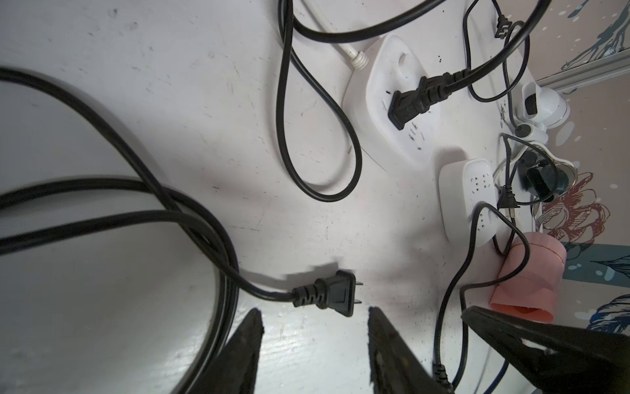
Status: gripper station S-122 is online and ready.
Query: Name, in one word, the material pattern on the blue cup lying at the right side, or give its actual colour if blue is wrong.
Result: Pink
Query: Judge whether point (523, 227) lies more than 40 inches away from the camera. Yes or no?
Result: no
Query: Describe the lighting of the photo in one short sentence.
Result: The lighting is dim and soft, with faint shadows on the pale surface.
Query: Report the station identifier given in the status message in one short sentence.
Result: The station identifier is S-122.
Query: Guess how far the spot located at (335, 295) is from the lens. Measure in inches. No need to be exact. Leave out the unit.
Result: 6
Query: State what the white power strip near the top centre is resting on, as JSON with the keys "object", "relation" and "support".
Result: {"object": "white power strip", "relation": "on", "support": "white tabletop"}
